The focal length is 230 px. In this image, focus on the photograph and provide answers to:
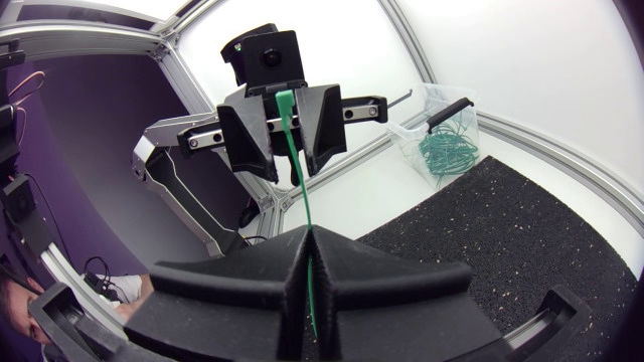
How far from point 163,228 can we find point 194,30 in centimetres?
132.0

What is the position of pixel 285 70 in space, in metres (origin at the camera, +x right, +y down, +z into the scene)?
(-0.021, -0.078, 0.168)

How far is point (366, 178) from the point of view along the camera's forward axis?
0.682 metres

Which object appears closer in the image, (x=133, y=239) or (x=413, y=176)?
(x=413, y=176)

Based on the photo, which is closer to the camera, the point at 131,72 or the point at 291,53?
the point at 291,53

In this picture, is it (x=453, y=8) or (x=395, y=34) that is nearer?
(x=453, y=8)

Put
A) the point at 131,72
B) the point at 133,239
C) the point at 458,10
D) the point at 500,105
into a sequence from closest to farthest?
1. the point at 458,10
2. the point at 500,105
3. the point at 133,239
4. the point at 131,72

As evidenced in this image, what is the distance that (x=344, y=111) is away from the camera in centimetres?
16.6

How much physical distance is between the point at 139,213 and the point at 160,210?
0.653 feet

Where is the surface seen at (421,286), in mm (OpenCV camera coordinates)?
(21, 22, 36)

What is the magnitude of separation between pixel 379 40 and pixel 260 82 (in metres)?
0.672

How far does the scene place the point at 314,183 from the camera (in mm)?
818

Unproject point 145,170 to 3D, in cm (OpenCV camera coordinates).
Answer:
(-32.4, 0.2, 35.9)

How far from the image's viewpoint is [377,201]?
0.559m

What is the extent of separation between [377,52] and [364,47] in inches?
1.91

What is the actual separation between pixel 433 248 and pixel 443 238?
0.026 meters

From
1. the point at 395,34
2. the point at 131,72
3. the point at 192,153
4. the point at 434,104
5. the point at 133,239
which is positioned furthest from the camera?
the point at 131,72

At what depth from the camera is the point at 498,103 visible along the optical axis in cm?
43.0

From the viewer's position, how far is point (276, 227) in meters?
0.687

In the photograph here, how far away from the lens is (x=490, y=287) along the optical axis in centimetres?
21.4

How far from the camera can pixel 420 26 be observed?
0.565 meters

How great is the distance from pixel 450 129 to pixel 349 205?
33.1cm

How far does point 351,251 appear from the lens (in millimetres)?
64
